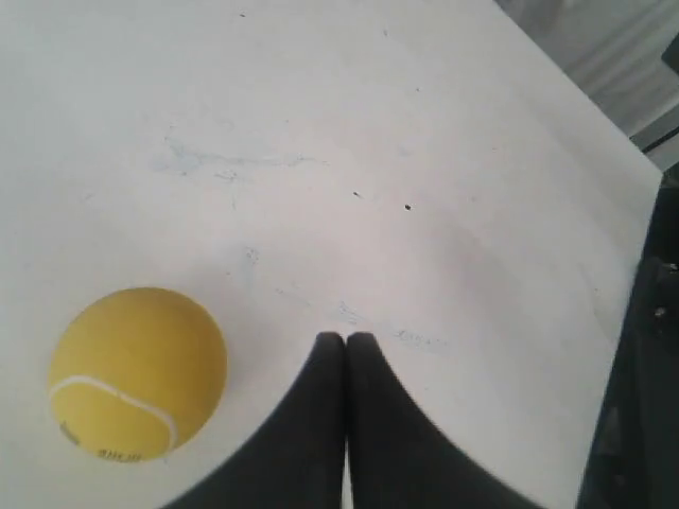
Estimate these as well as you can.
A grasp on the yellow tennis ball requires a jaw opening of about 5.4 centimetres.
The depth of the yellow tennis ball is 15.7 centimetres.
